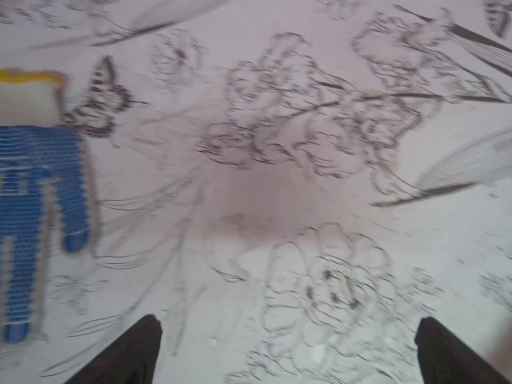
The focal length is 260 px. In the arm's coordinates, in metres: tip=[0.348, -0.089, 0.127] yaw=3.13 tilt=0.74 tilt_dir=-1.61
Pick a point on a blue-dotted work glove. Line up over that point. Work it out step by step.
Blue-dotted work glove: pixel (9, 170)
Where the gripper would land: (289, 293)
Error right in the image ≈ -0.231 m
Error up in the image ≈ 0.091 m
Image right, in the arm's axes = (cos(yaw), sin(yaw)) = (cos(3.13), sin(3.13)) = (-1.000, 0.012)
Image up, in the arm's axes = (-sin(yaw), cos(yaw)) = (-0.012, -1.000)
Move = error right * image right + error up * image up = -0.231 * (-1.000, 0.012) + 0.091 * (-0.012, -1.000) = (0.230, -0.094) m
New position = tip + move = (0.348, -0.089) + (0.230, -0.094) = (0.578, -0.183) m
Distance to move = sqrt(0.230^2 + (-0.094)^2) = 0.248 m
Lined up before the move (within 0.02 m)? 0.248 >= 0.02, so no
